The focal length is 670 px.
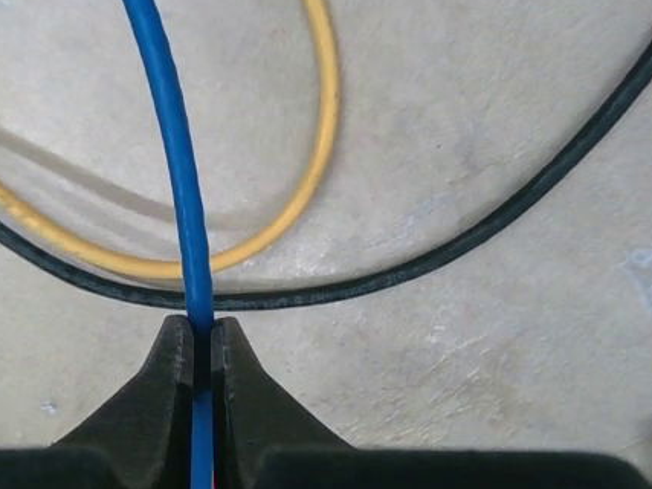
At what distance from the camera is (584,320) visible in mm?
238

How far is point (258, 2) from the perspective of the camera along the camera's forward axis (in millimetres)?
200

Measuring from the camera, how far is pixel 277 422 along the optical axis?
0.280 feet

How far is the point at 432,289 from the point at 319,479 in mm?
204

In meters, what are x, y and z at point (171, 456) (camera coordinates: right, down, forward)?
(-0.018, 0.024, 0.073)

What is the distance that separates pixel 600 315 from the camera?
0.237 m

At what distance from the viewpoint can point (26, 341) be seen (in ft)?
0.795

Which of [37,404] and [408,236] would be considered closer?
[408,236]

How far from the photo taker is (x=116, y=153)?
0.216 m

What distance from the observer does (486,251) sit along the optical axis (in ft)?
0.752

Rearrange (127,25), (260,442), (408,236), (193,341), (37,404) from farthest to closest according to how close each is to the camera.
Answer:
(37,404), (408,236), (127,25), (193,341), (260,442)

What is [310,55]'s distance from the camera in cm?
20.6

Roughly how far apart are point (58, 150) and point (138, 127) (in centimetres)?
3.0

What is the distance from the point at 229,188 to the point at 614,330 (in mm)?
137

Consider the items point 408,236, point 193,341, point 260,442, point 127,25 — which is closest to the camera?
point 260,442

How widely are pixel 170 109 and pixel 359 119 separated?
9.7 centimetres

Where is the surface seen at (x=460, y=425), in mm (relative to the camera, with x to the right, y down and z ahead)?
(48, 66, 253)

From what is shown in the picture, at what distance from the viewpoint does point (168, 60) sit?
125 mm

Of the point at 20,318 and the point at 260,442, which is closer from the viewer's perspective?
the point at 260,442

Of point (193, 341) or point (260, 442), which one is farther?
point (193, 341)

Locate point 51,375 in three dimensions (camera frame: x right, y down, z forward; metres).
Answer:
(-0.109, 0.052, 0.248)

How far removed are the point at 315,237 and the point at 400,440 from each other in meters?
0.087

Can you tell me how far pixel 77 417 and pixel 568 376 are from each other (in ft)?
0.606
